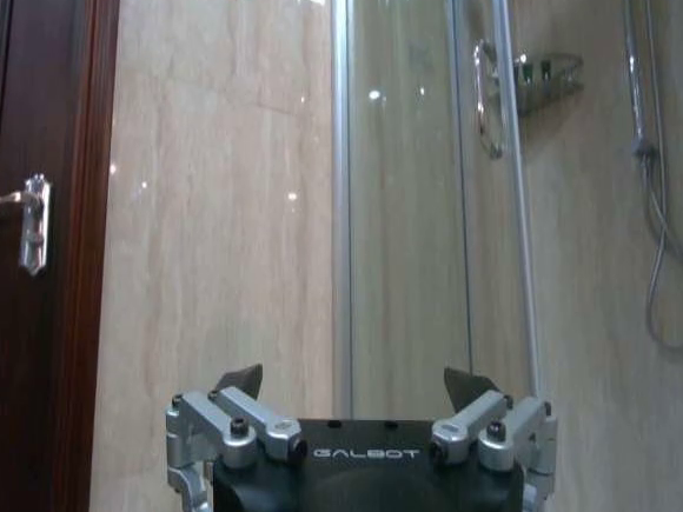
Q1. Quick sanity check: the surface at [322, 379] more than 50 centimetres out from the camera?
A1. yes

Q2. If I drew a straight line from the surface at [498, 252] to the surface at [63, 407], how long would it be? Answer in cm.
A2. 77.0 centimetres

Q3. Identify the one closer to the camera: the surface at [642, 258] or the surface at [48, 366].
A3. the surface at [48, 366]

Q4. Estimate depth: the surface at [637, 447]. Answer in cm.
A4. 112.8 centimetres

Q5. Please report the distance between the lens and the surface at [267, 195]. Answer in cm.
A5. 90.6 centimetres

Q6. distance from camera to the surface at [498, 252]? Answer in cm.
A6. 63.5 centimetres

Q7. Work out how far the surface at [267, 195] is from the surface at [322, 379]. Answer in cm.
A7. 35.5 centimetres

